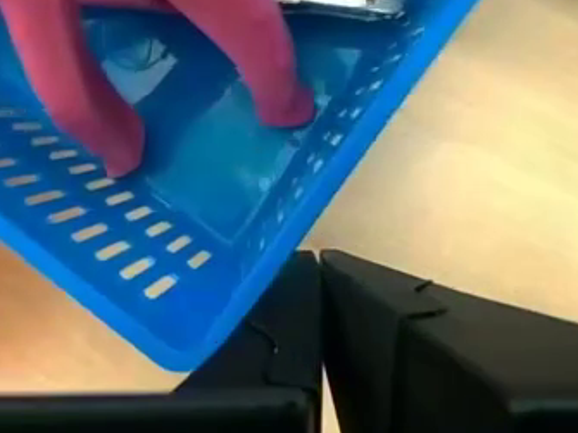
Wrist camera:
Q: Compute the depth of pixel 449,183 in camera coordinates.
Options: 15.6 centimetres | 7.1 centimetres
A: 15.6 centimetres
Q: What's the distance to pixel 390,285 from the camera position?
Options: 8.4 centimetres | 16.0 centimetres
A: 8.4 centimetres
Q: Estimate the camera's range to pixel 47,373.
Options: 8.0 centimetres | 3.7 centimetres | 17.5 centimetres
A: 17.5 centimetres
